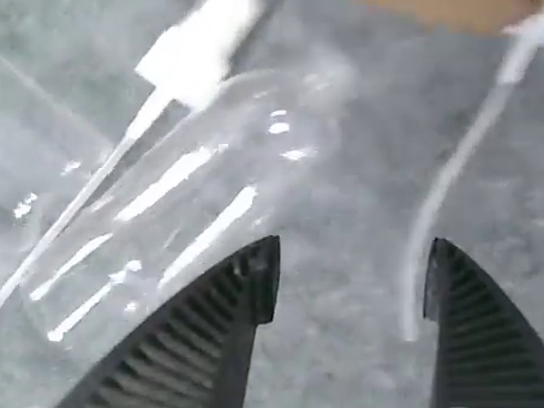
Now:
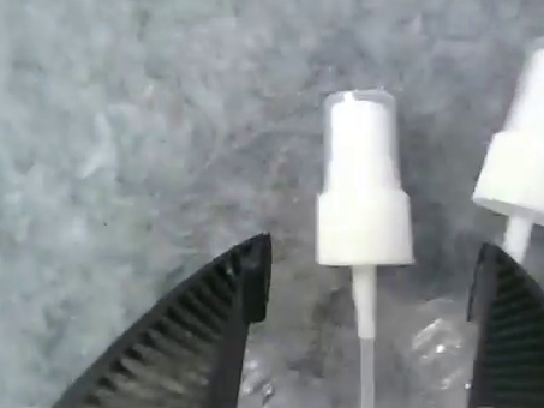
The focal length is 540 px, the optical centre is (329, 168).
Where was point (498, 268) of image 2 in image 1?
on the gripper
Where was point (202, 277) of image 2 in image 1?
on the gripper
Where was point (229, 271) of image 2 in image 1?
on the gripper
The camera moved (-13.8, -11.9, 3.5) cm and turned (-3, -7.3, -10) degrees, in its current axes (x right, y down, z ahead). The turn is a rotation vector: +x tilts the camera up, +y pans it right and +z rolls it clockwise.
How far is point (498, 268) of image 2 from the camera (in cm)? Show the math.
Match in image 1: it moves with the camera, so can't triangulate
Depth by eye ≈ 12.5 cm
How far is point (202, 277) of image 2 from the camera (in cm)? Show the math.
Match in image 1: it moves with the camera, so can't triangulate
Depth by eye ≈ 11.4 cm
